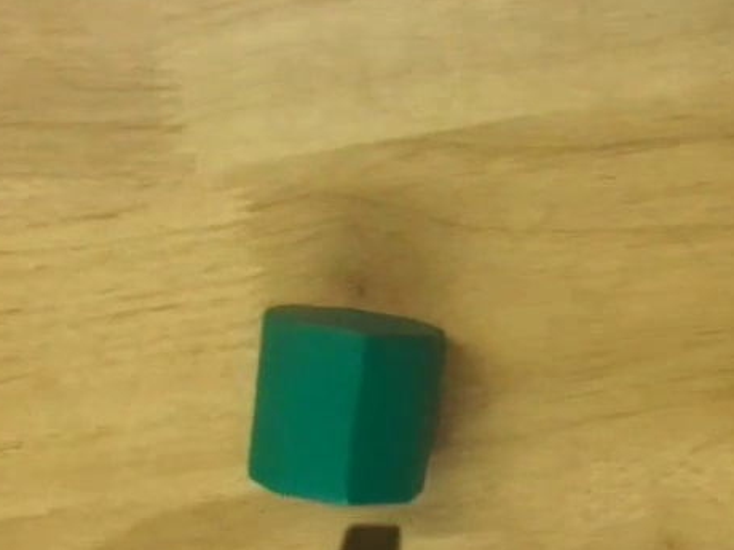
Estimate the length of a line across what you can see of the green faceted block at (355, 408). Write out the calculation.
Actual size: about 4.0 cm
Edges: (255, 399), (441, 416)
Size in the image = sqrt((441 - 255)^2 + (416 - 399)^2) = 187 px
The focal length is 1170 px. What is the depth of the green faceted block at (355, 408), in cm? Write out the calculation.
Depth = focal length * actual size / size in the image = 1170 * 4.0 / 187 = 25.0 cm
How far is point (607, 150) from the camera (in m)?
0.259
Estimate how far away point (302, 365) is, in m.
0.240
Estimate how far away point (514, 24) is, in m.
0.258
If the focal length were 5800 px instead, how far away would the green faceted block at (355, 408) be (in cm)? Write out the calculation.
Depth = focal length * actual size / size in the image = 5800 * 4.0 / 187 = 124.1 cm
